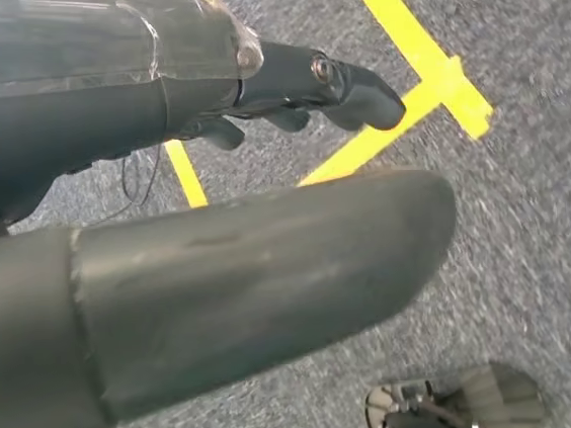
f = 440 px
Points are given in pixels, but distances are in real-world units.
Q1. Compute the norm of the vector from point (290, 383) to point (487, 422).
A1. 0.209 metres

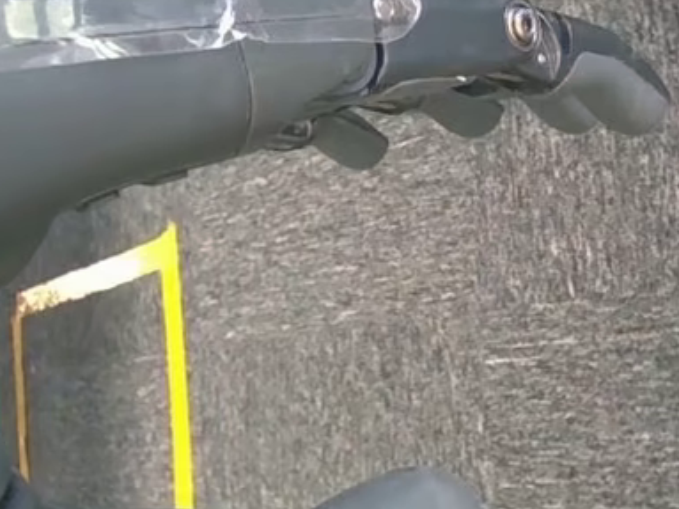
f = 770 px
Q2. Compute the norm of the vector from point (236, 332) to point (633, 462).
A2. 0.358 metres

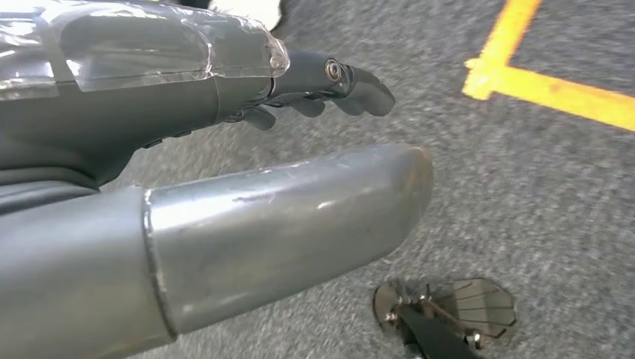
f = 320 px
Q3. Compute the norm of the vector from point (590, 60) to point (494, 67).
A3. 0.090 metres

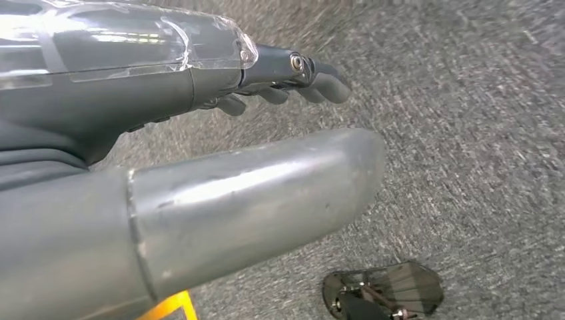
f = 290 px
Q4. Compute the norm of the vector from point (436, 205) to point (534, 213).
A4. 0.101 metres

